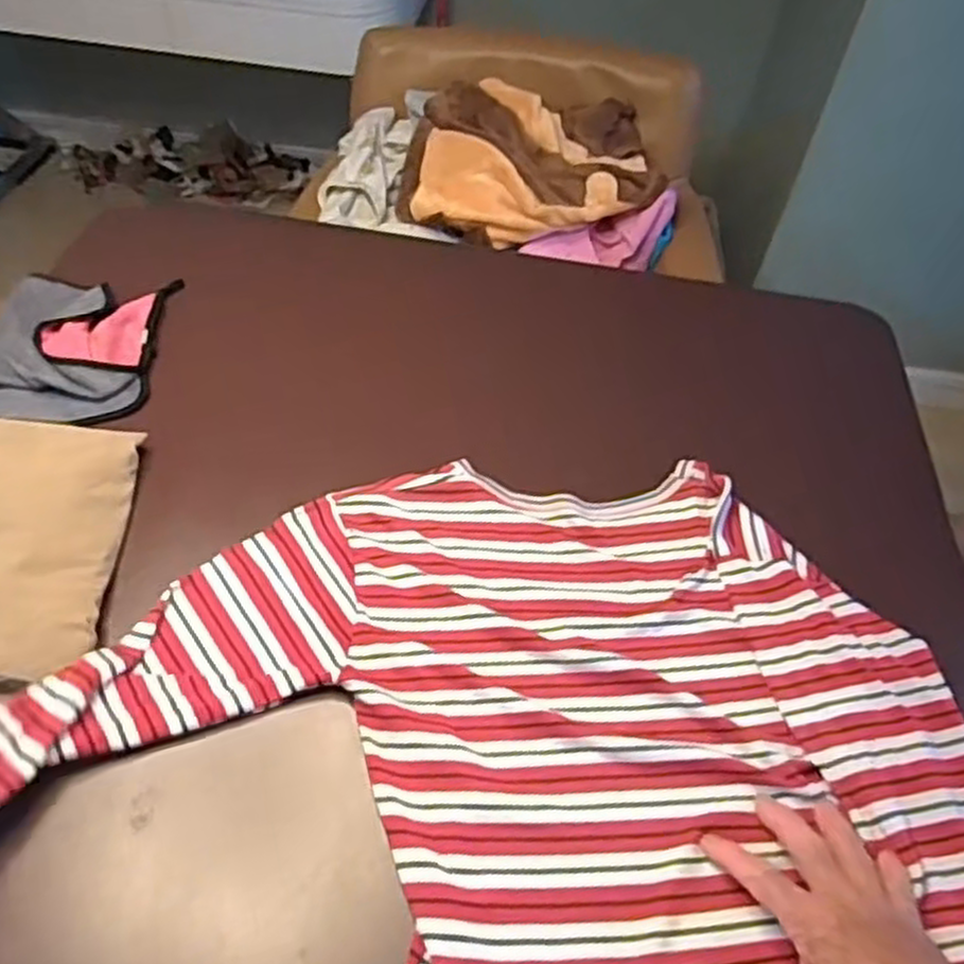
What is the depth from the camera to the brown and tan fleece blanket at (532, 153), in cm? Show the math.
Edges: (412, 148), (663, 193)
Physical size across the view ≈ 40.4 cm
Apparent size = √((663 - 412)² + (193 - 148)²) = 255 px
Focal length ≈ 830 px
Distance from the camera = focal length × physical size / apparent size = 830 × 40.4 / 255 = 131.5 cm
